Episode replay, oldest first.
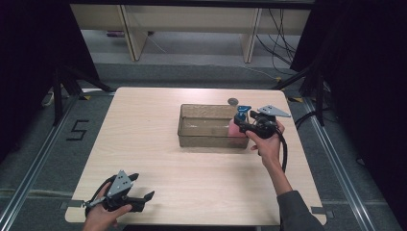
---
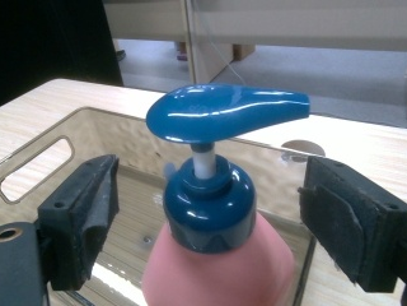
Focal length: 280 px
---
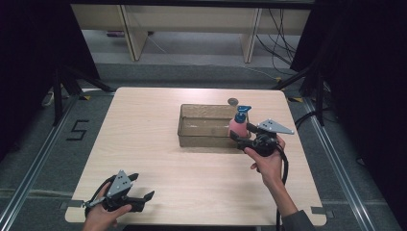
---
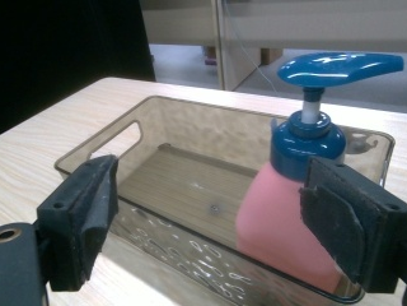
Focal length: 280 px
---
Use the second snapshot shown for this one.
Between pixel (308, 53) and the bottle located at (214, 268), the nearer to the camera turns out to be the bottle located at (214, 268).
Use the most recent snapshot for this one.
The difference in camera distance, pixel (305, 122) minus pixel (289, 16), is -1284 mm.
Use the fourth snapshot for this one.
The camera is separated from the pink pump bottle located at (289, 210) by 151 mm.
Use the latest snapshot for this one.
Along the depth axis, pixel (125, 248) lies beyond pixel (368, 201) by 192 mm.
